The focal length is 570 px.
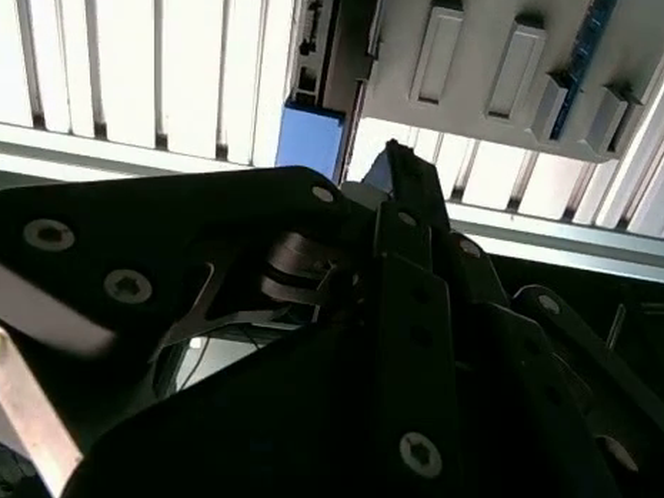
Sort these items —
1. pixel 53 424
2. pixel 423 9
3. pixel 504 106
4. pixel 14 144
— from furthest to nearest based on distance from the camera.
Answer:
1. pixel 14 144
2. pixel 504 106
3. pixel 423 9
4. pixel 53 424

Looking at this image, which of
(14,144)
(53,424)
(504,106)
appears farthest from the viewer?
(14,144)

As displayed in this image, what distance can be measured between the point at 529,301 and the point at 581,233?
11.92 inches

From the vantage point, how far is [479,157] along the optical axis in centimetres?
36.1

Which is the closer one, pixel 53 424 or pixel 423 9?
pixel 53 424

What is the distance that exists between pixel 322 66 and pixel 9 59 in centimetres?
26.4

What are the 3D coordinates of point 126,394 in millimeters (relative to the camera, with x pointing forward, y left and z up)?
(75, 26, -19)

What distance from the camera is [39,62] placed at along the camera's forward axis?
1.146ft

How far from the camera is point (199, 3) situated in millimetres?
321

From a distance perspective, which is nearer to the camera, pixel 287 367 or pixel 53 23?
pixel 287 367

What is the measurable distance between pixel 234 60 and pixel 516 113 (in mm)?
171

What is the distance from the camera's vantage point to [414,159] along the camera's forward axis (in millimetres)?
158

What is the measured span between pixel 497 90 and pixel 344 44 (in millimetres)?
173

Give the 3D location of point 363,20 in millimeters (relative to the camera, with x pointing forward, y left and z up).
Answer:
(171, -10, 71)

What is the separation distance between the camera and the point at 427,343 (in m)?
0.084

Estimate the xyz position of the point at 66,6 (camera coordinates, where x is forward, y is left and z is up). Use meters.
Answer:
(0.328, 0.154, 0.141)

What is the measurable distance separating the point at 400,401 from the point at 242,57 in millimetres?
304

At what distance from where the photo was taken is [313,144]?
194 millimetres

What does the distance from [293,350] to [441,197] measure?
7.5 cm

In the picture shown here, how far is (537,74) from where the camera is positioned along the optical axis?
0.317 metres

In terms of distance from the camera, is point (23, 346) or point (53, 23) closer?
point (23, 346)

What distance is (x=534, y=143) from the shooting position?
1.128 ft

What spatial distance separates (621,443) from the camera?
0.317 ft
